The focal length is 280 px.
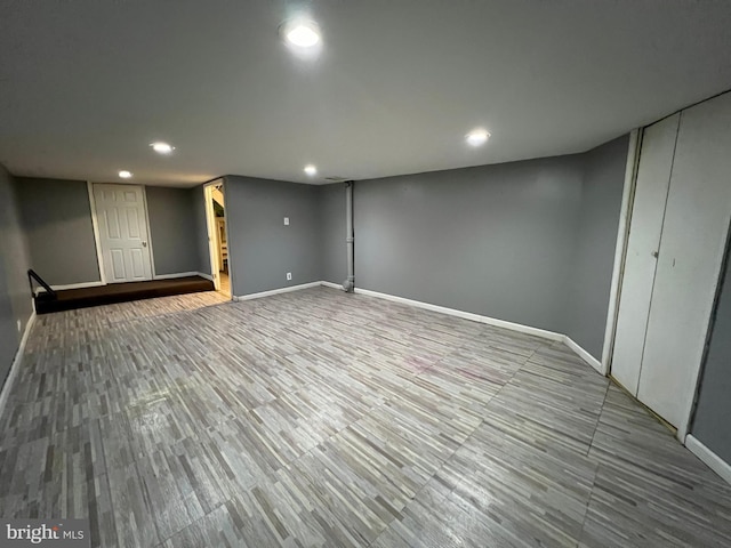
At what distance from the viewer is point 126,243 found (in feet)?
19.8

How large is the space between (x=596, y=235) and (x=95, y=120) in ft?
15.2

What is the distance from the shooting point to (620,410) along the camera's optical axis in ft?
7.25

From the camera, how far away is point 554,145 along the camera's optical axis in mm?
2865

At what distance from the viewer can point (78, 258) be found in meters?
5.48

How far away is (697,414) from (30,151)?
250 inches

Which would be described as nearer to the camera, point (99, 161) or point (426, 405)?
point (426, 405)

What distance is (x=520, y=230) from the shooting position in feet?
11.9

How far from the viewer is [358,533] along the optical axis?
1.30 meters

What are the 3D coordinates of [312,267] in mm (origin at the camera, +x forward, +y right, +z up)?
(6371, -1210, 143)

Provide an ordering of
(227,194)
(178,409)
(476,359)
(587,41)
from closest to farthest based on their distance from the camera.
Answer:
(587,41), (178,409), (476,359), (227,194)

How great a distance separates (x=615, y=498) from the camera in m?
1.49

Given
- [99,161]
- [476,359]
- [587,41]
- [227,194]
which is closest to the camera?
[587,41]

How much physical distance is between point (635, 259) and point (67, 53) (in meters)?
3.99

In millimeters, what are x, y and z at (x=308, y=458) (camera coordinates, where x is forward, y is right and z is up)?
(1729, -350, -1140)

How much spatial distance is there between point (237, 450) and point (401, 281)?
3.75 m

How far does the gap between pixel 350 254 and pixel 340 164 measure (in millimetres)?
2151

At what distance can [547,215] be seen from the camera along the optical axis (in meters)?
3.41

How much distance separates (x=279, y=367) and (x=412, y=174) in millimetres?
3613

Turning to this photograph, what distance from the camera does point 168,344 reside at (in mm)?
3340

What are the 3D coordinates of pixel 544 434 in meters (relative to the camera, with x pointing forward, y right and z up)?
(1.95, 1.25, -1.12)

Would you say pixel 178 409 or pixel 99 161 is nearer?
pixel 178 409

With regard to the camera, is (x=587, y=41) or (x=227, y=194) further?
(x=227, y=194)
